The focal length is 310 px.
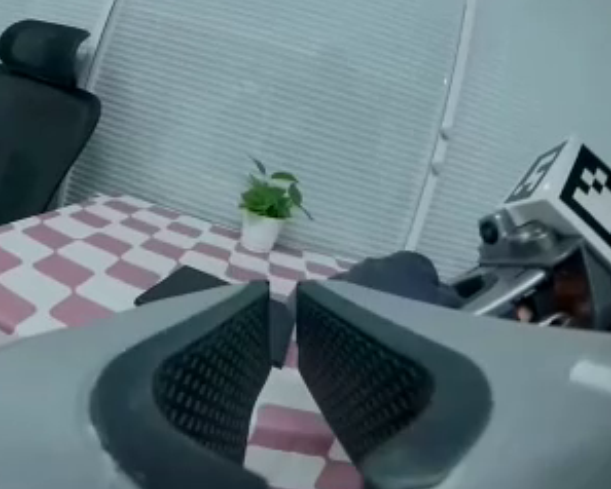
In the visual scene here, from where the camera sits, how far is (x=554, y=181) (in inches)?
6.26

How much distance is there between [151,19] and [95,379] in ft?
3.343

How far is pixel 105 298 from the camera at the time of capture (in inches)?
16.12

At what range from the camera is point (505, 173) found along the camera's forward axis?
90.1cm

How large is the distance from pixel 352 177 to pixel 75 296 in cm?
72.1

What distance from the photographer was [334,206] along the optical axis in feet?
2.954

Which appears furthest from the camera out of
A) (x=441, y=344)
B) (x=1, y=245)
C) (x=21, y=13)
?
(x=21, y=13)

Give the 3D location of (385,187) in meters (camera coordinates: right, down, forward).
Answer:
(0.235, -0.157, 0.891)

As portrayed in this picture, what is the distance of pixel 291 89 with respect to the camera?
30.88 inches

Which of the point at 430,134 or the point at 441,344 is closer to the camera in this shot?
the point at 441,344

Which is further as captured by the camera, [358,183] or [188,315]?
[358,183]

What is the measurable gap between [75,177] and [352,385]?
1078 millimetres

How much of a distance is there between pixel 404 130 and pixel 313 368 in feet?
2.822

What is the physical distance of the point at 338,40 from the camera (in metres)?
0.743

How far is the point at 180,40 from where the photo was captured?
71.7 cm

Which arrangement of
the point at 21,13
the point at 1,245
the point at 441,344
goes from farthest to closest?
the point at 21,13 → the point at 1,245 → the point at 441,344

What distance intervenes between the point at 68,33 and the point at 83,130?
0.299m

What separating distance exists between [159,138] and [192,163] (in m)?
0.126

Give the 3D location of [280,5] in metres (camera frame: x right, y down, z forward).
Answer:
(-0.064, -0.671, 0.699)

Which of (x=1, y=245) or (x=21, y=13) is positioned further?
(x=21, y=13)

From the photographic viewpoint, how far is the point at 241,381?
3.91 inches

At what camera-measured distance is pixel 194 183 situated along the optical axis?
33.81 inches

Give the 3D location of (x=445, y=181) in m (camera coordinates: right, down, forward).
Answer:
(0.423, -0.169, 0.893)
